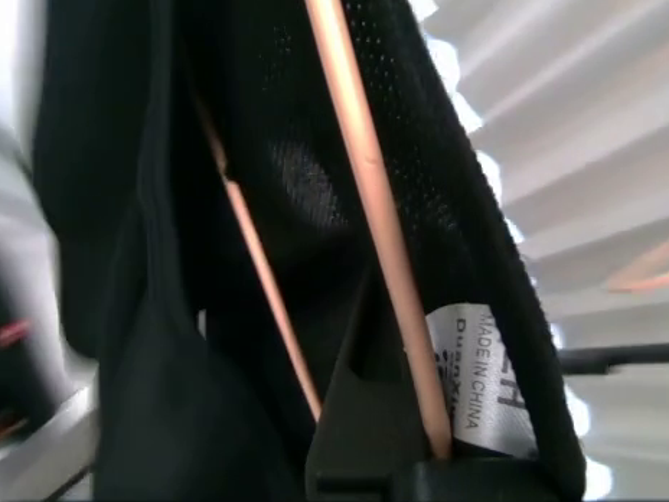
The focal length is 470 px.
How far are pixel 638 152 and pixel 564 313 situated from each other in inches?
20.44

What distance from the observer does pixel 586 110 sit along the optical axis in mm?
1022

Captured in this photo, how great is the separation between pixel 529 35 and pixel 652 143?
1.281 ft

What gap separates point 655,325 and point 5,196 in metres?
1.422

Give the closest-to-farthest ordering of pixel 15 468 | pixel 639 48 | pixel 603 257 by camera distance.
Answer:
pixel 15 468
pixel 639 48
pixel 603 257

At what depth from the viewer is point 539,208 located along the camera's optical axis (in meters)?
1.251

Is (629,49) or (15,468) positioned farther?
(629,49)

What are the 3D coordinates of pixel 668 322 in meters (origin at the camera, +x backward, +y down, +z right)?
(-1.014, 0.168, 0.782)

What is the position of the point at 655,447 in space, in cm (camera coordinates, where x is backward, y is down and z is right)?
(-110.1, 50.2, 81.6)

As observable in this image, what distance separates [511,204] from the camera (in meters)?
1.321

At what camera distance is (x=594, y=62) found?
962 millimetres

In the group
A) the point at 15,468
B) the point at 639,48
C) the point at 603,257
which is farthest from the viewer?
the point at 603,257

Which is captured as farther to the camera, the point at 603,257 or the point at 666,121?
the point at 603,257

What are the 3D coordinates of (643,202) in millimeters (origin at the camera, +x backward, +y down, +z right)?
(-981, -109, 697)

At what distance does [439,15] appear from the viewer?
1329mm

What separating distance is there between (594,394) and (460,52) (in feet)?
3.443

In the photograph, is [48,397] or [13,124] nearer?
[48,397]

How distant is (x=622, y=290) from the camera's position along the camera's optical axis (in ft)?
3.613

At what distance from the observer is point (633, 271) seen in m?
1.060

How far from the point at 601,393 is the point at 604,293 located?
0.299m

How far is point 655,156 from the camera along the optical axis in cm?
92.2

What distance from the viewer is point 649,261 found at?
1.011 m

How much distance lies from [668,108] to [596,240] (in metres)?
0.365
